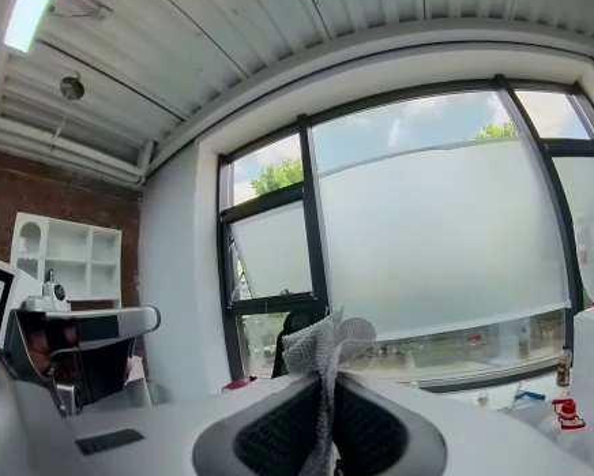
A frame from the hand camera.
Measured from the camera, pixel x=168, y=120 is 1.89 m away.
Pixel x=233, y=247 lies at a distance from pixel x=279, y=296 of about 0.70 m.
Between pixel x=158, y=378 and pixel x=162, y=147, the lens is nearest to pixel x=158, y=378.
Looking at pixel x=233, y=247 and pixel x=279, y=296, the camera sits closer to pixel x=279, y=296.
The estimated depth of pixel x=270, y=251 from the camera is 1.68 m.
The estimated depth of pixel x=420, y=242 from the camera is 1.16 m.
The actual distance between pixel x=270, y=251 and pixel x=420, y=242 is close to 1.12 m.
